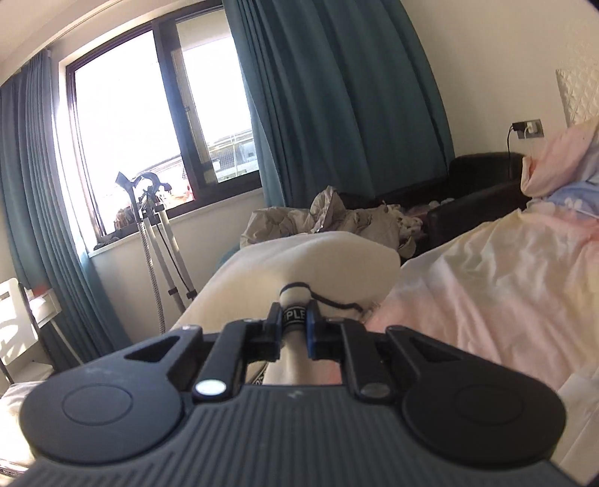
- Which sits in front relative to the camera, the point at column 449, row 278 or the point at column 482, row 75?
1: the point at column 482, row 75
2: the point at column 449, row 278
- 2
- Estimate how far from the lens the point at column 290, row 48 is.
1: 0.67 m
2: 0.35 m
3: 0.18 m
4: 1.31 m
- 4
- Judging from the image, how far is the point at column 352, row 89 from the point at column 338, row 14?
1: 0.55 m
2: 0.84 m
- 1
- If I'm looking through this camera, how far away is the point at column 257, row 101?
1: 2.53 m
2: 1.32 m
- 2
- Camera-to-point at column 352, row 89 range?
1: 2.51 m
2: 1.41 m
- 2
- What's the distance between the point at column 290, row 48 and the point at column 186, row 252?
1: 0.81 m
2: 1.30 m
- 2
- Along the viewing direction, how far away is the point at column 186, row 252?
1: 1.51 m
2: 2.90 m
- 1
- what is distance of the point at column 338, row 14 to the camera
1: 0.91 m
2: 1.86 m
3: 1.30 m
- 3
